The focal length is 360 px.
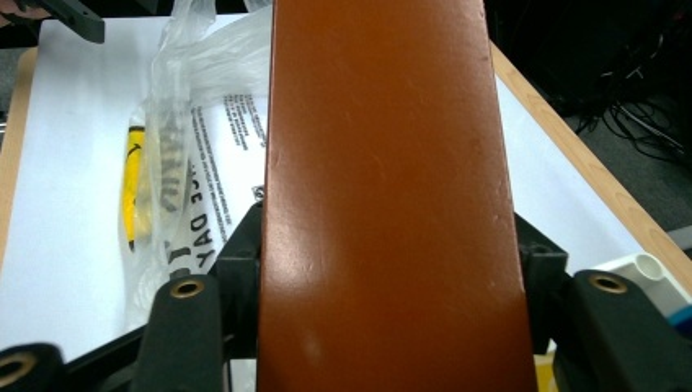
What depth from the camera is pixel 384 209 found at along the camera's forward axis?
0.074 meters

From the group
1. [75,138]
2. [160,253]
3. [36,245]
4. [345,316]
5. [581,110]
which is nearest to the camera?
[345,316]

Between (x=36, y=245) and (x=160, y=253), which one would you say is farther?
(x=36, y=245)

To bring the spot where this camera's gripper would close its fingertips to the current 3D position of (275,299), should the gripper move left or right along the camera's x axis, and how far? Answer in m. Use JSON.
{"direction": "left", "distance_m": 0.022}

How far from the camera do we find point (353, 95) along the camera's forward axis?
3.15 inches

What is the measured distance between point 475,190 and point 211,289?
5.7 cm

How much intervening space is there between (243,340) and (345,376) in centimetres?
2.3

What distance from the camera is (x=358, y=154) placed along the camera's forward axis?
76 mm

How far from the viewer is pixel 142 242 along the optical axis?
0.222 meters

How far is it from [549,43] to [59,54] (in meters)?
1.601

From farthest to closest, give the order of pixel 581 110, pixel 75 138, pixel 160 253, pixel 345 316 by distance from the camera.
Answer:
pixel 581 110, pixel 75 138, pixel 160 253, pixel 345 316

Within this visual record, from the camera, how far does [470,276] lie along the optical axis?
7.1cm

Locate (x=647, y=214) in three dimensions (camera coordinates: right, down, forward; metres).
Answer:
(0.321, 0.020, 0.375)

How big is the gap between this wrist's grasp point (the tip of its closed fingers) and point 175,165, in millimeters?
208

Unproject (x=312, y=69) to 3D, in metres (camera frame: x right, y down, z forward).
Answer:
(-0.008, -0.029, 0.081)

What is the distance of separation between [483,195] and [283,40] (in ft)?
0.188

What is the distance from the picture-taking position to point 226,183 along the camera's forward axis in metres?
0.307

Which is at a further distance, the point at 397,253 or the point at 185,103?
the point at 185,103

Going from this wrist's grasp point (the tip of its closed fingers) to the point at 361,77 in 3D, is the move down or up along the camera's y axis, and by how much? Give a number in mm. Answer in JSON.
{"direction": "up", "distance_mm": 34}

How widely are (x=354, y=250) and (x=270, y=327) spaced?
0.86 inches

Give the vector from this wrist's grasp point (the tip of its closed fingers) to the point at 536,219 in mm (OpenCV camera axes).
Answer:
(170, 15, 218)

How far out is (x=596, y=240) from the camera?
32.6cm

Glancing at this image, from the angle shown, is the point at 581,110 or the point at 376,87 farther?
the point at 581,110

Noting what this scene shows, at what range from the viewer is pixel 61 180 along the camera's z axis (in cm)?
28.9

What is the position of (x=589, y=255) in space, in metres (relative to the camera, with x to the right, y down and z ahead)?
(0.219, 0.053, 0.316)

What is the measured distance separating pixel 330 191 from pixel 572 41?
1.653m

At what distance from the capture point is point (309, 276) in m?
0.070
